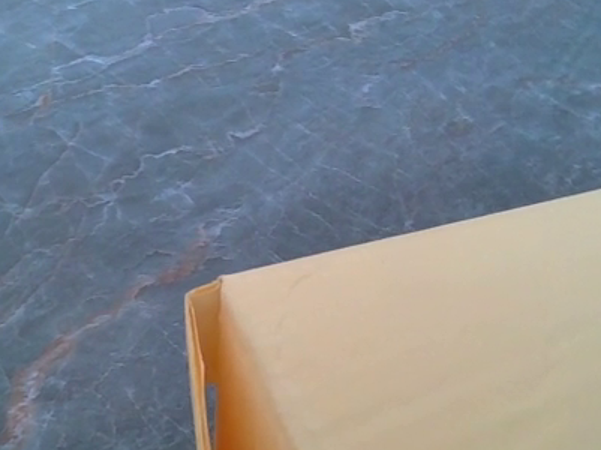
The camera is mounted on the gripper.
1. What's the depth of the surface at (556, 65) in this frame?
About 30.1 cm.
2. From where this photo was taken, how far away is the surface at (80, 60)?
About 23.3 cm.
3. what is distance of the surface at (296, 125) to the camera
About 23.5 cm.
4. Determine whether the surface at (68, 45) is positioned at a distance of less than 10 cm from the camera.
No.
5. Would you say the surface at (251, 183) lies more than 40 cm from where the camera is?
No.
